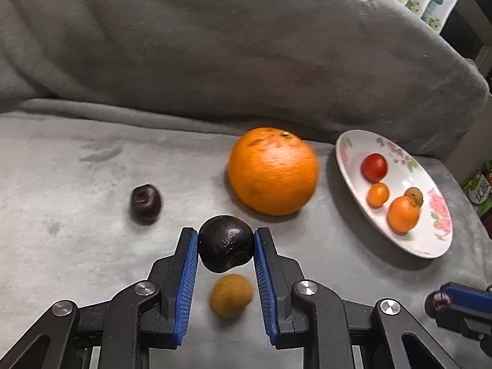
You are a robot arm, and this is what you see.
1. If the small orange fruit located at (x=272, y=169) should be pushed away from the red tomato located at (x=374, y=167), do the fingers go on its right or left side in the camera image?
Right.
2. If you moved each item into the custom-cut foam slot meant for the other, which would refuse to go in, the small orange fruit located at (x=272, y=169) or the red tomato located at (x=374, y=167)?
The small orange fruit.
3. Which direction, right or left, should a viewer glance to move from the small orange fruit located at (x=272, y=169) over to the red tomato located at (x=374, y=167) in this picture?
Right.
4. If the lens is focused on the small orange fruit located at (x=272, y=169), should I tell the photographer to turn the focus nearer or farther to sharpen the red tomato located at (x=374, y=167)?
Farther.
